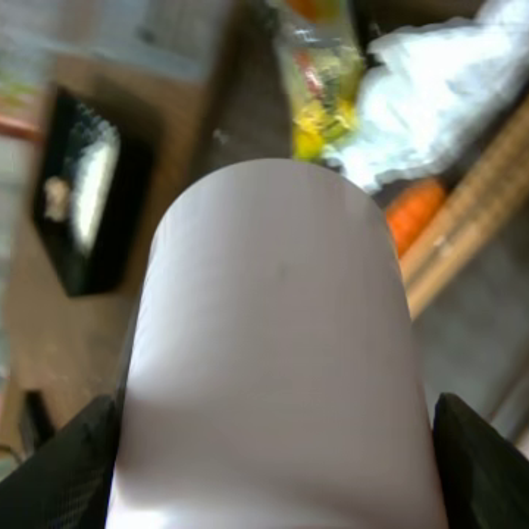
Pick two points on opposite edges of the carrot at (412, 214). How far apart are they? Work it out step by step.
Real span ≈ 1.8 cm
Opposite edges: (396, 201), (427, 226)
Apparent span = √((427 - 396)² + (226 - 201)²) = 40 px
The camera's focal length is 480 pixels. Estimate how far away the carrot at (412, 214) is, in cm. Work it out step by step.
Depth = focal length · real span / apparent span = 480 · 1.8 / 40 = 21.6 cm
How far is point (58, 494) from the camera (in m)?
0.066
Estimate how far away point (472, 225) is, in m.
0.205
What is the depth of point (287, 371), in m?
0.075
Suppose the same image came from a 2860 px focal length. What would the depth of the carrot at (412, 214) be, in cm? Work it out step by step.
Depth = focal length · real span / apparent span = 2860 · 1.8 / 40 = 128.7 cm
